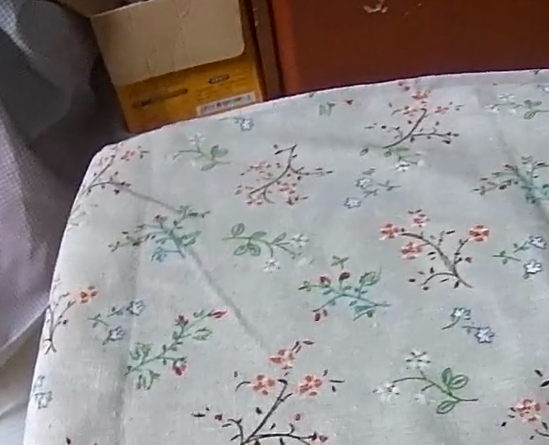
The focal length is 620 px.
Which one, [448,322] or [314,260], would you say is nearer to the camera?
[448,322]

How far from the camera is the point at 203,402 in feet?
0.843

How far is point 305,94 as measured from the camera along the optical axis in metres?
0.419

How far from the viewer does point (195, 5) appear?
50.2 cm

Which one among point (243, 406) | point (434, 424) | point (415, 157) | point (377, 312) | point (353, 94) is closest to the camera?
point (434, 424)

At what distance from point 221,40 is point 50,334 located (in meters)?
0.309

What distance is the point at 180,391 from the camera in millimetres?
263

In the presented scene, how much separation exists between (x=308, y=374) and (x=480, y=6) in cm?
26.7

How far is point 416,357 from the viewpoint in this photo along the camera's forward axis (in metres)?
0.256

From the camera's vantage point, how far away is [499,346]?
25.2cm

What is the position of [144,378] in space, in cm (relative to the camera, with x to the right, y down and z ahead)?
(-6.0, 6.9, 27.2)

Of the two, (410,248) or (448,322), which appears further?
(410,248)

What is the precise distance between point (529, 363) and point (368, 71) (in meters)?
0.238

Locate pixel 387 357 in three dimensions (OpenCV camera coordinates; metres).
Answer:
(0.049, 0.058, 0.259)

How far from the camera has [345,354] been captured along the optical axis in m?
0.264

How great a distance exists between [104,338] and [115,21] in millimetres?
318

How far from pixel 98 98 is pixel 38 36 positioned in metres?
0.104

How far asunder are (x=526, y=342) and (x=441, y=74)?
0.734 feet

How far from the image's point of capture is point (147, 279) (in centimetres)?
32.2

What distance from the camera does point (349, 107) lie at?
1.333 feet

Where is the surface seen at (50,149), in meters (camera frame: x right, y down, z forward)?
(-0.203, -0.074, 0.536)

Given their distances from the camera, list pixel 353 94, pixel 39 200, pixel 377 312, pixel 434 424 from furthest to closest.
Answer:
pixel 39 200 → pixel 353 94 → pixel 377 312 → pixel 434 424

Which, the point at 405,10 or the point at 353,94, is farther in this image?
the point at 353,94
